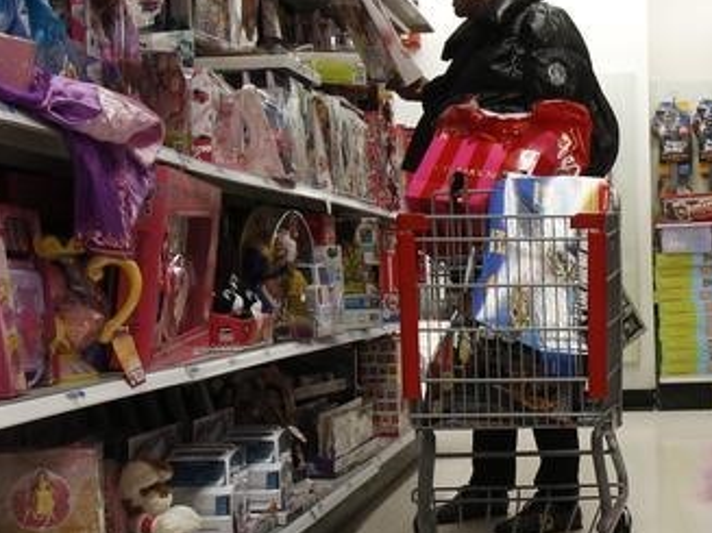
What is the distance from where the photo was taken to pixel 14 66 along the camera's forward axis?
5.28ft

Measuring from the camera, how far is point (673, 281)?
20.3 ft

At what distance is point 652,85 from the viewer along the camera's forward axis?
255 inches

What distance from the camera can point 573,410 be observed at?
2252 millimetres

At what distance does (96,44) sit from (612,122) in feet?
5.26

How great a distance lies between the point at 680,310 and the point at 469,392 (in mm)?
4253

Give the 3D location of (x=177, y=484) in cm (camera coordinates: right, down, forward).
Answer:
(-41, 52, 238)

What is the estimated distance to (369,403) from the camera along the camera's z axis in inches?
154

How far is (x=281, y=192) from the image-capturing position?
9.29ft

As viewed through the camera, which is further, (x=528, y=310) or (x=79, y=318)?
(x=528, y=310)

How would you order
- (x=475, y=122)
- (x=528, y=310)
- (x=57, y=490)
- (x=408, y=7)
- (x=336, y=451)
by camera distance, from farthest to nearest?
(x=408, y=7), (x=336, y=451), (x=475, y=122), (x=528, y=310), (x=57, y=490)

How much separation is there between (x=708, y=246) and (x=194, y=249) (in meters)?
4.58

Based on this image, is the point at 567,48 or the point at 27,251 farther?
the point at 567,48

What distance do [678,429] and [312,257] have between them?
3.13m

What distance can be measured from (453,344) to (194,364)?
59 cm

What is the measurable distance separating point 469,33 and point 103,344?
1.71m

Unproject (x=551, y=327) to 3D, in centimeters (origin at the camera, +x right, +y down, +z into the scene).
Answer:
(45, 14, 220)

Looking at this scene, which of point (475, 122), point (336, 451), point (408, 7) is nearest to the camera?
point (475, 122)

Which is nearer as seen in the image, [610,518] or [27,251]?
[27,251]

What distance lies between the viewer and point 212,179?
2526 millimetres

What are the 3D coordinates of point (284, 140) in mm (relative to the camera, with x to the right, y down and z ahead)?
(-193, -357, 2912)

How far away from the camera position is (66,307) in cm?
188

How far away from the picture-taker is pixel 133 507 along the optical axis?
221 cm
